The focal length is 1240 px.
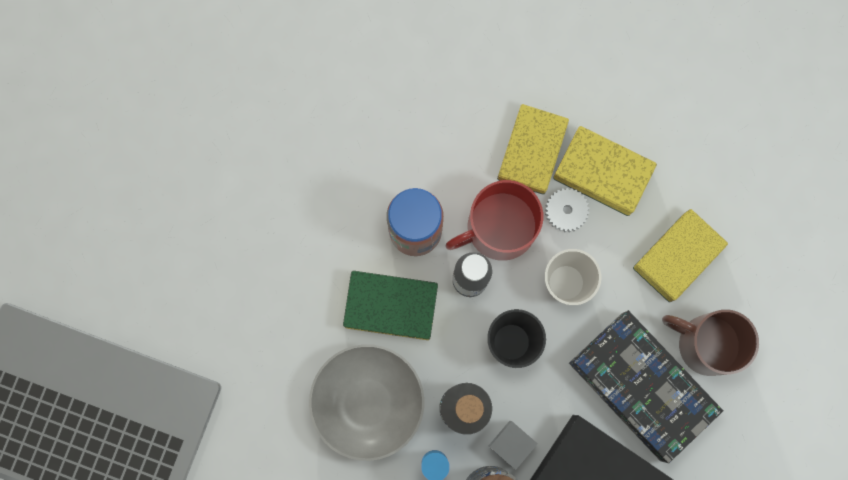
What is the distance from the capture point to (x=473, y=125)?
1629 mm

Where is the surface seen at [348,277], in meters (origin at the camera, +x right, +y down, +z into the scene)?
(-0.098, 0.048, 1.602)

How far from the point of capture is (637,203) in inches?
62.19

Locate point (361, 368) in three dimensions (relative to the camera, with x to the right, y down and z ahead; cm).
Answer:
(-8.0, 16.4, 158.1)

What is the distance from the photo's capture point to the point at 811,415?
1580 mm

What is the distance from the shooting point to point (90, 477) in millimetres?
1557

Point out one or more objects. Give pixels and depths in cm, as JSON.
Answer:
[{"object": "block", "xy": [513, 444], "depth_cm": 153.3}, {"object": "sponge", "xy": [605, 171], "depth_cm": 158.4}]

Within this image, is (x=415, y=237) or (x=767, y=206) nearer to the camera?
(x=415, y=237)

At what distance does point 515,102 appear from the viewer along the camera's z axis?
64.29 inches

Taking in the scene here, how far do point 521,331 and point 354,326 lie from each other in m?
0.214

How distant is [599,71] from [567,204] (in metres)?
0.187

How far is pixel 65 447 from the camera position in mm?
1561

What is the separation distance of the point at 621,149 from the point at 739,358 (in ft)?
0.995

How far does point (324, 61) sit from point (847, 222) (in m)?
0.715

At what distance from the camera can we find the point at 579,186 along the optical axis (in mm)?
1583

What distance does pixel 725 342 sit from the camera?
5.210 feet

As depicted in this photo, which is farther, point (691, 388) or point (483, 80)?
point (483, 80)
